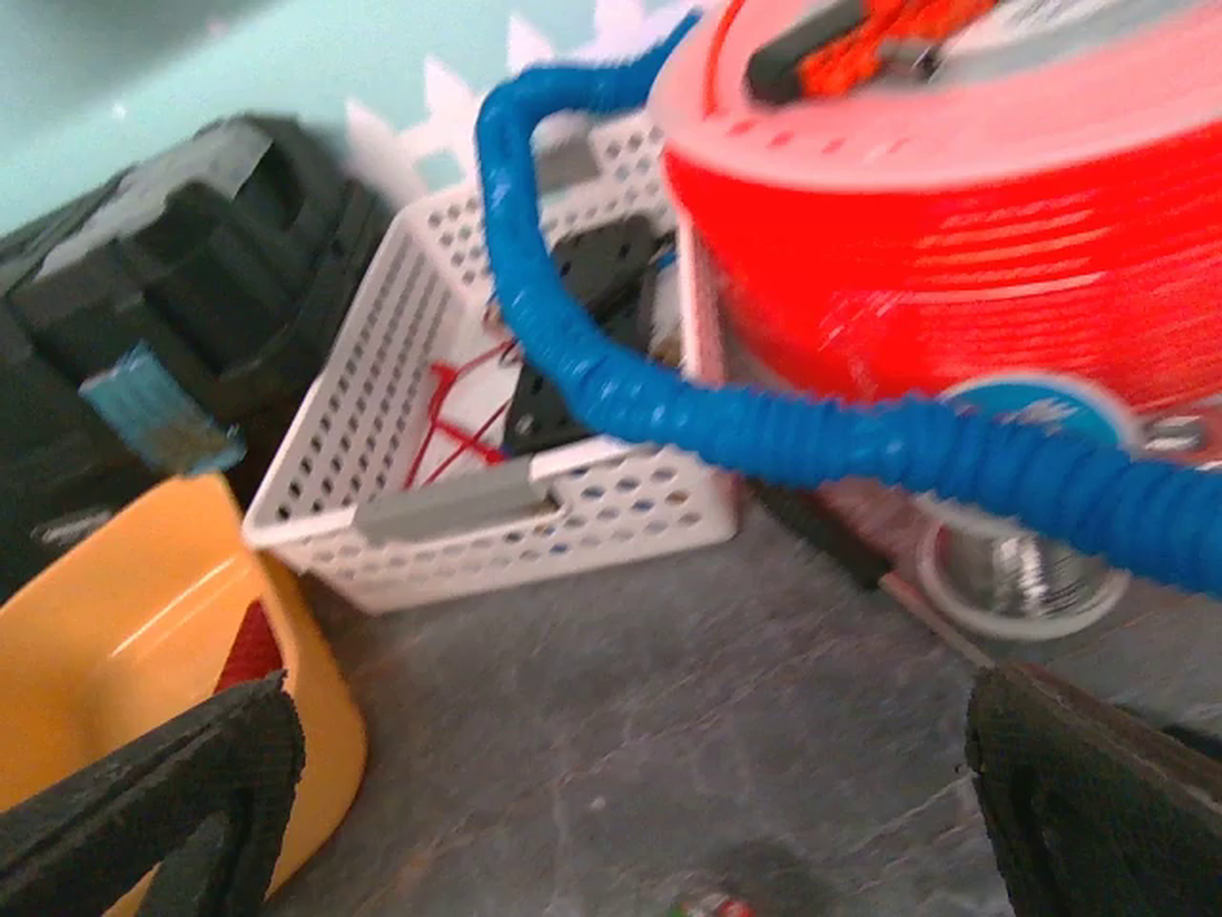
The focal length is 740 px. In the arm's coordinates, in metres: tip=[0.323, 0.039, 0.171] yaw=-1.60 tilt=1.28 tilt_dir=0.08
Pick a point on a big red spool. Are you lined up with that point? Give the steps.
Big red spool: pixel (917, 232)
Spot straight below the gripper: below the picture
Offset right in the picture ≈ 0.082 m
Offset up in the picture ≈ 0.180 m
Picture right, in the arm's axes = (cos(yaw), sin(yaw)) = (cos(-1.60), sin(-1.60)) = (-0.029, -1.000)
Picture up, in the arm's axes = (-sin(yaw), cos(yaw)) = (1.000, -0.029)
Move = offset right · picture right + offset up · picture up = 0.082 · (-0.029, -1.000) + 0.180 · (1.000, -0.029) = (0.178, -0.087) m
Goal = tip + move = (0.323, 0.039) + (0.178, -0.087) = (0.501, -0.048) m
Distance to move = √(0.178² + (-0.087)²) = 0.198 m
Lined up (within 0.02 m)? 0.198 ≥ 0.02, so no
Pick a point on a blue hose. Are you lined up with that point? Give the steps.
Blue hose: pixel (764, 438)
Spot straight below the gripper: below the picture
Offset right in the picture ≈ 0.019 m
Offset up in the picture ≈ 0.108 m
Picture right, in the arm's axes = (cos(yaw), sin(yaw)) = (cos(-1.60), sin(-1.60)) = (-0.029, -1.000)
Picture up, in the arm's axes = (-sin(yaw), cos(yaw)) = (1.000, -0.029)
Move = offset right · picture right + offset up · picture up = 0.019 · (-0.029, -1.000) + 0.108 · (1.000, -0.029) = (0.107, -0.022) m
Goal = tip + move = (0.323, 0.039) + (0.107, -0.022) = (0.430, 0.017) m
Distance to move = √(0.107² + (-0.022)²) = 0.109 m
Lined up (within 0.02 m)? 0.109 ≥ 0.02, so no
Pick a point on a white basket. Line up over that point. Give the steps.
White basket: pixel (476, 503)
Spot straight below the gripper: below the picture
Offset right in the picture ≈ -0.090 m
Offset up in the picture ≈ 0.137 m
Picture right, in the arm's axes = (cos(yaw), sin(yaw)) = (cos(-1.60), sin(-1.60)) = (-0.029, -1.000)
Picture up, in the arm's axes = (-sin(yaw), cos(yaw)) = (1.000, -0.029)
Move = offset right · picture right + offset up · picture up = -0.090 · (-0.029, -1.000) + 0.137 · (1.000, -0.029) = (0.140, 0.086) m
Goal = tip + move = (0.323, 0.039) + (0.140, 0.086) = (0.463, 0.125) m
Distance to move = √(0.140² + 0.086²) = 0.164 m
Lined up before moving (within 0.02 m)? 0.164 ≥ 0.02, so no
